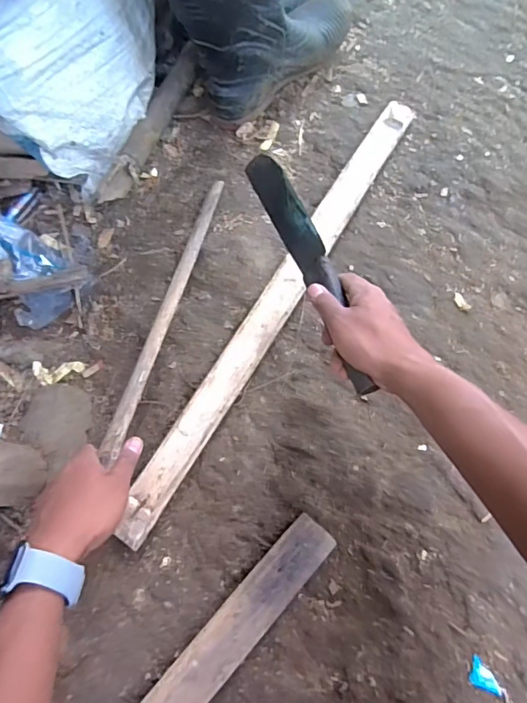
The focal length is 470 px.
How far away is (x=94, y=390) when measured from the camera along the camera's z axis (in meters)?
0.62

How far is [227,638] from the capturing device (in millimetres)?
452

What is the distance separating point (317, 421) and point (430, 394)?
0.650 feet

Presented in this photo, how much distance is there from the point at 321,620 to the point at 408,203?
0.53 meters

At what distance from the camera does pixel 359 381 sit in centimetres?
45.5

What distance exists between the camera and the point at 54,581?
0.35m

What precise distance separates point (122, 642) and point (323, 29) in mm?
882

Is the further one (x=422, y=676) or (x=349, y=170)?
(x=349, y=170)

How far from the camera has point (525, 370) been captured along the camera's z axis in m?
0.55

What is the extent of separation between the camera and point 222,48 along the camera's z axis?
25.23 inches

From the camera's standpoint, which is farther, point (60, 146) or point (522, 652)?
point (60, 146)

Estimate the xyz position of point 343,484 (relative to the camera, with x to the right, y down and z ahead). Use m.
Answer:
(0.090, 0.149, 0.522)

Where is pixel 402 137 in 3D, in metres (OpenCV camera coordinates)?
(0.207, -0.319, 0.696)

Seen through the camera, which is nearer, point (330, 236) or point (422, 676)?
point (422, 676)

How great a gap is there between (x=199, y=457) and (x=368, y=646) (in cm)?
25.9

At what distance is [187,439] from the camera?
543mm

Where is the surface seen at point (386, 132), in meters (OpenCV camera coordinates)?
(0.184, -0.325, 0.695)

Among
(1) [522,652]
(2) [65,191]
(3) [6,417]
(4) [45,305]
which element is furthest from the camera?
(2) [65,191]

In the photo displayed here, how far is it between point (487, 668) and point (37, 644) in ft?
1.30

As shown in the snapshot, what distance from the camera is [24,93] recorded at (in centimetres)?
62.3

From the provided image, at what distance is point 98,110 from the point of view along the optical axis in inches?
26.55

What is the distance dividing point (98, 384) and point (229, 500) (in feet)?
0.79

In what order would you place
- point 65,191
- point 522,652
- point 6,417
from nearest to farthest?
point 522,652
point 6,417
point 65,191
